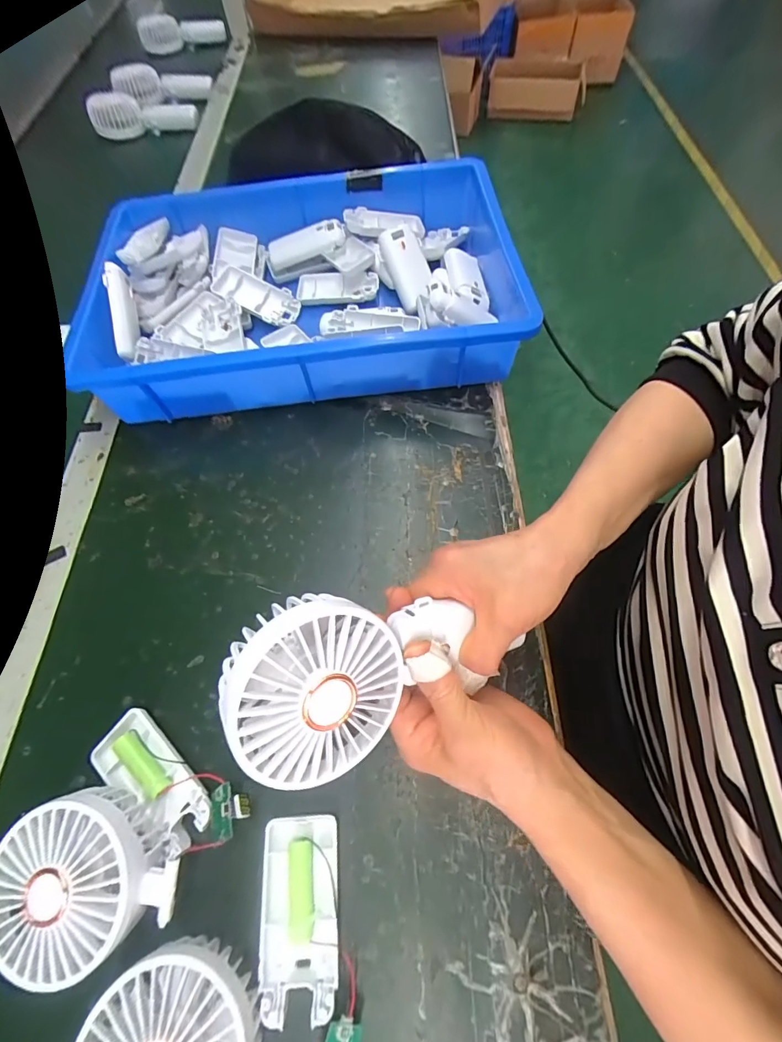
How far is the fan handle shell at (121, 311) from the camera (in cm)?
42.5
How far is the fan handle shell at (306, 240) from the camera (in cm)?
50.5
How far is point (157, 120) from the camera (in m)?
0.765
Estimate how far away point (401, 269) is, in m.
0.463
